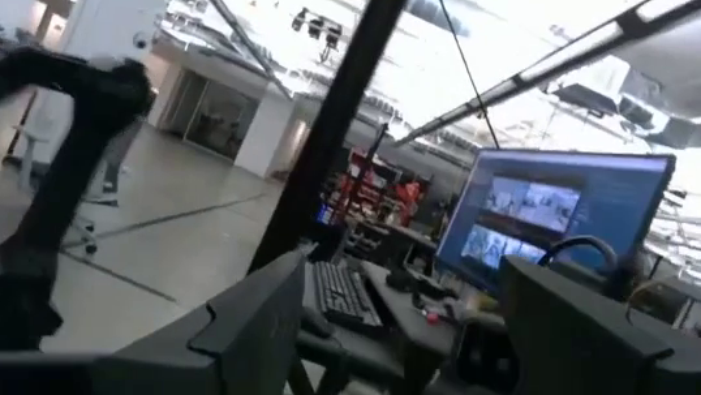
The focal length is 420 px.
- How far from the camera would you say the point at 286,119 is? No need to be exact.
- Somewhere near 513 centimetres.
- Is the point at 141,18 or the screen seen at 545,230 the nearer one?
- Going with the screen seen at 545,230.
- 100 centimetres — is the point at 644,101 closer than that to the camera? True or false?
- false
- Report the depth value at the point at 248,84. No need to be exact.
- The point at 248,84 sits about 507 centimetres away.
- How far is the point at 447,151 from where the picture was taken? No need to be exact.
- The camera is 450 centimetres from the point at 447,151.
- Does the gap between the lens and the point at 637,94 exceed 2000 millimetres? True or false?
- true
